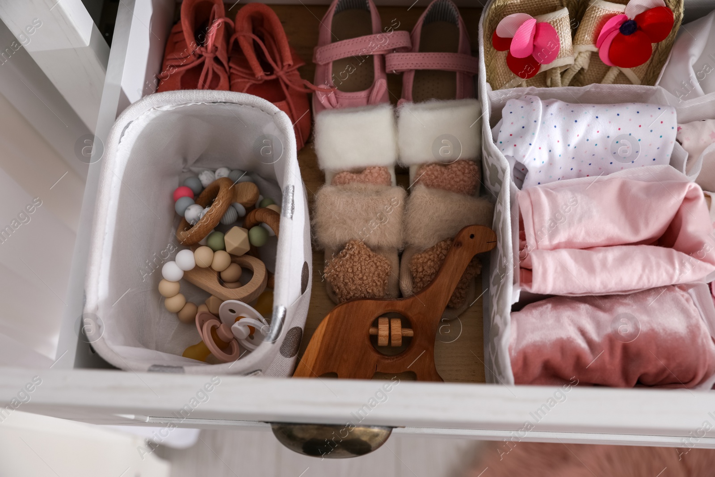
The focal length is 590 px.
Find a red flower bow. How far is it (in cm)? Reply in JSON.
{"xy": [525, 44], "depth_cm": 44.0}
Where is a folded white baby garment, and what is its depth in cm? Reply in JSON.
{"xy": [582, 139], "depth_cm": 42.9}
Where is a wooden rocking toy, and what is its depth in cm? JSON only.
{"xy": [418, 308], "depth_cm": 42.2}
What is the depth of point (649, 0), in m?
0.433
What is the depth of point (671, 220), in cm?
39.7
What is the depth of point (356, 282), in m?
0.437
